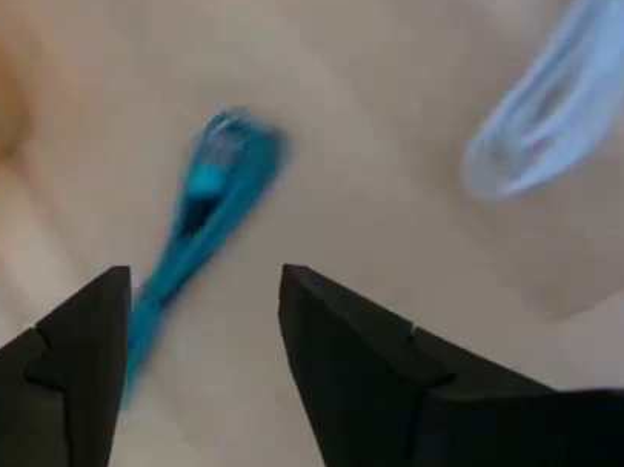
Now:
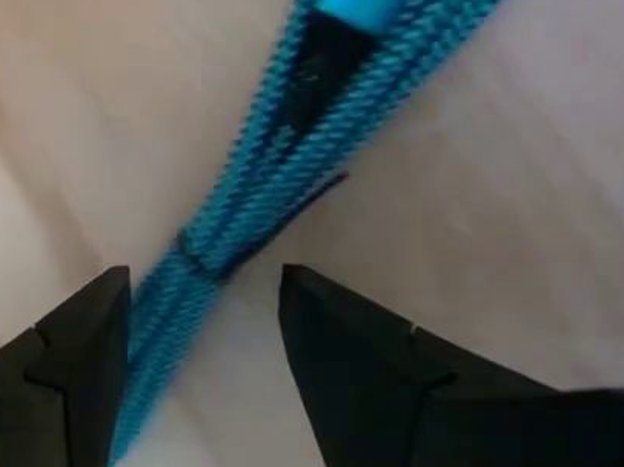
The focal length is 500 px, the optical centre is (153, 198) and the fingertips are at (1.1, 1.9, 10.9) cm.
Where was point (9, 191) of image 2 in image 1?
[62, 262]
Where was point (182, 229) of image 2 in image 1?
[145, 281]
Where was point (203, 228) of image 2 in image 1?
[155, 279]
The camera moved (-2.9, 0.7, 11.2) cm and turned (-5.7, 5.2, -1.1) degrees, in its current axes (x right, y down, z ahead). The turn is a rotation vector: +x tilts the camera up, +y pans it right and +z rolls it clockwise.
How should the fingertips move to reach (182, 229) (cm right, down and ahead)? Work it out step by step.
Match in image 1: (145, 281)
Lens distortion: small
Corrected for the turn = (145, 281) rotated by (5.7, -5.2, 1.1) degrees = (99, 230)
Parallax in x = 99 - 182 = -83 px
Pixels from centre = 99 - 153 = -54 px
Depth = (focal length · move right - pixels from centre · move ahead) / parallax = (500 · (-2.9) - (-54) · 11.2) / (-83) = (-1450 - (-604.8)) / (-83) = -845.2 / (-83) = 10.2 cm
Right of the camera = (x - centre x) · depth / focal length = (182 - 153) · 10.2 / 500 = 0.6 cm
Down from the camera = (y - centre y) · depth / focal length = (229 - 198) · 10.2 / 500 = 0.6 cm
Offset = (right, down, depth) - fingertips = (0.6, 0.6, 10.2) - (1.1, 1.9, 10.9) = (-0.5, -1.3, -0.7) cm
Would closing now pinch that exact spot? maybe
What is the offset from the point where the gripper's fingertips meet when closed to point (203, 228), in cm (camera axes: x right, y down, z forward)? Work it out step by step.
Match in image 1: (155, 279)
Lens distortion: small
Corrected for the turn = (155, 279) rotated by (5.7, -5.2, 1.1) degrees = (109, 228)
Parallax in x = 109 - 203 = -94 px
Pixels from centre = 109 - 153 = -44 px
Depth = (focal length · move right - pixels from centre · move ahead) / parallax = (500 · (-2.9) - (-44) · 11.2) / (-94) = (-1450 - (-492.8)) / (-94) = -957.2 / (-94) = 10.2 cm
Right of the camera = (x - centre x) · depth / focal length = (203 - 153) · 10.2 / 500 = 1.0 cm
Down from the camera = (y - centre y) · depth / focal length = (228 - 198) · 10.2 / 500 = 0.6 cm
Offset = (right, down, depth) - fingertips = (1.0, 0.6, 10.2) - (1.1, 1.9, 10.9) = (-0.1, -1.3, -0.7) cm
Would closing now pinch that exact spot? maybe
